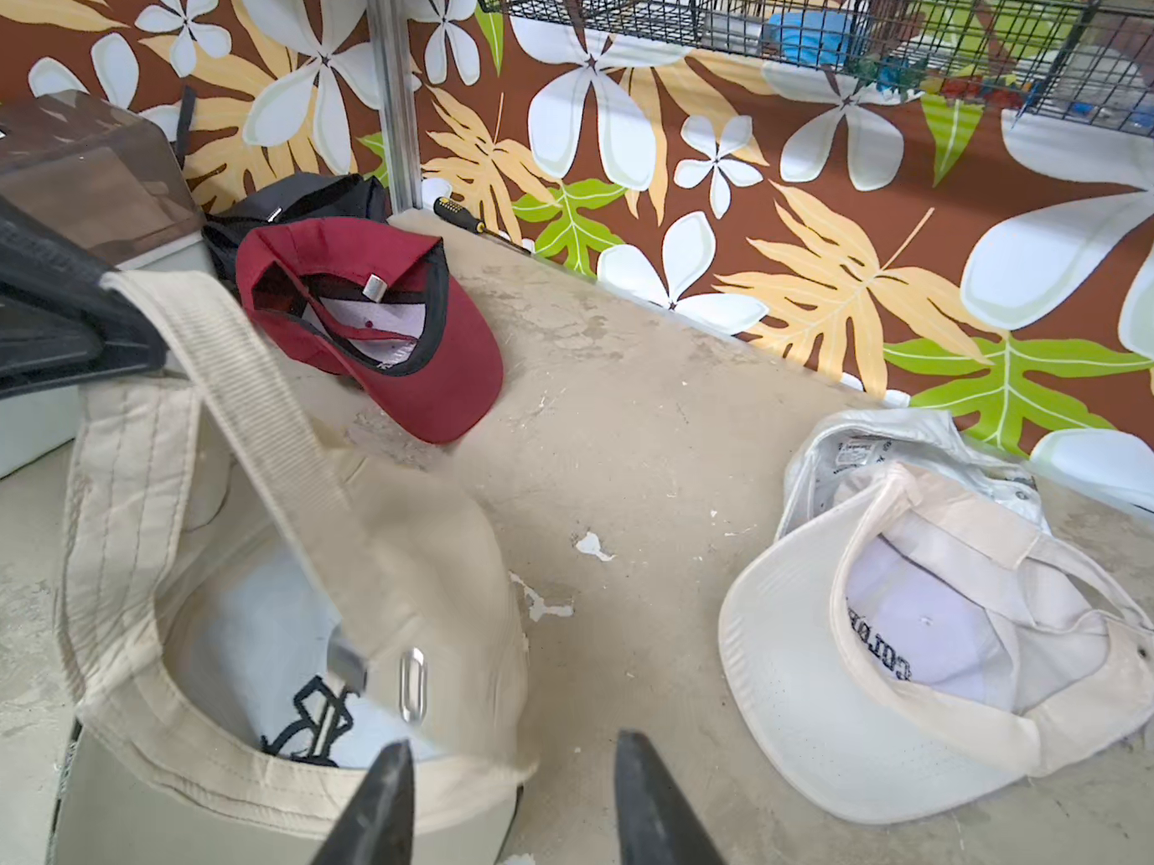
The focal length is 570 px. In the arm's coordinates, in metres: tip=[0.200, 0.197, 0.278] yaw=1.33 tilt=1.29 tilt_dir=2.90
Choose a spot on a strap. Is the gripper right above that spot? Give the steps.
Strap: at (267, 436)
Going straight down, the gripper lands: below the image
Offset right in the image ~ -0.054 m
Offset up in the image ~ 0.056 m
Image right, in the arm's axes = (cos(yaw), sin(yaw)) = (cos(1.33), sin(1.33)) = (0.238, 0.971)
Image up, in the arm's axes = (-sin(yaw), cos(yaw)) = (-0.971, 0.238)
Move = offset right * image right + offset up * image up = -0.054 * (0.238, 0.971) + 0.056 * (-0.971, 0.238) = (-0.067, -0.039) m
Goal = tip + move = (0.200, 0.197) + (-0.067, -0.039) = (0.133, 0.158) m
Distance to move = sqrt((-0.067)**2 + (-0.039)**2) = 0.078 m
Lined up (within 0.02 m)? 0.078 >= 0.02, so no
